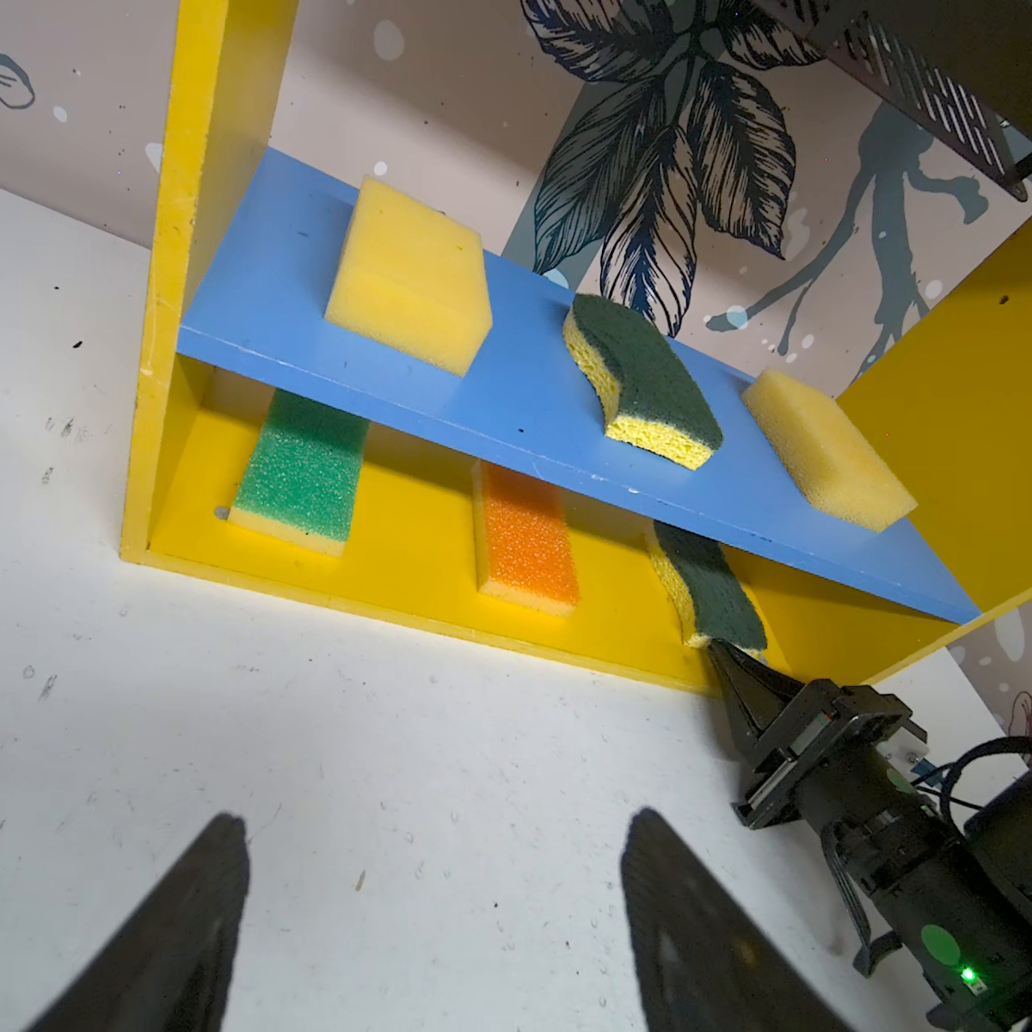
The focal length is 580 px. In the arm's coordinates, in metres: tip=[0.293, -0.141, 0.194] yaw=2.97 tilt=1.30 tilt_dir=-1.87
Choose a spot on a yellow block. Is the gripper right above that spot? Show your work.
Yellow block: at (409, 288)
Where the gripper would land: (212, 1018)
Error right in the image ≈ -0.002 m
Error up in the image ≈ 0.208 m
Image right, in the arm's axes = (cos(yaw), sin(yaw)) = (cos(2.97), sin(2.97)) = (-0.985, 0.171)
Image up, in the arm's axes = (-sin(yaw), cos(yaw)) = (-0.171, -0.985)
Move = error right × image right + error up × image up = -0.002 × (-0.985, 0.171) + 0.208 × (-0.171, -0.985) = (-0.034, -0.205) m
New position = tip + move = (0.293, -0.141) + (-0.034, -0.205) = (0.259, -0.346) m
Distance to move = √((-0.034)² + (-0.205)²) = 0.208 m
Lined up (within 0.02 m)? 0.208 ≥ 0.02, so no
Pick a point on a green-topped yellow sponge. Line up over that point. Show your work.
Green-topped yellow sponge: at (690, 564)
Where the gripper would land: (212, 1018)
Error right in the image ≈ 0.300 m
Error up in the image ≈ 0.272 m
Image right, in the arm's axes = (cos(yaw), sin(yaw)) = (cos(2.97), sin(2.97)) = (-0.985, 0.171)
Image up, in the arm's axes = (-sin(yaw), cos(yaw)) = (-0.171, -0.985)
Move = error right × image right + error up × image up = 0.300 × (-0.985, 0.171) + 0.272 × (-0.171, -0.985) = (-0.342, -0.217) m
New position = tip + move = (0.293, -0.141) + (-0.342, -0.217) = (-0.049, -0.358) m
Distance to move = √((-0.342)² + (-0.217)²) = 0.405 m
Lined up before the move (within 0.02 m)? 0.405 ≥ 0.02, so no
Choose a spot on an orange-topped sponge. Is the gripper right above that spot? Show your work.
Orange-topped sponge: at (524, 549)
Where the gripper would land: (212, 1018)
Error right in the image ≈ 0.142 m
Error up in the image ≈ 0.234 m
Image right, in the arm's axes = (cos(yaw), sin(yaw)) = (cos(2.97), sin(2.97)) = (-0.985, 0.171)
Image up, in the arm's axes = (-sin(yaw), cos(yaw)) = (-0.171, -0.985)
Move = error right × image right + error up × image up = 0.142 × (-0.985, 0.171) + 0.234 × (-0.171, -0.985) = (-0.180, -0.206) m
New position = tip + move = (0.293, -0.141) + (-0.180, -0.206) = (0.113, -0.347) m
Distance to move = √((-0.180)² + (-0.206)²) = 0.274 m
Lined up (within 0.02 m)? 0.274 ≥ 0.02, so no
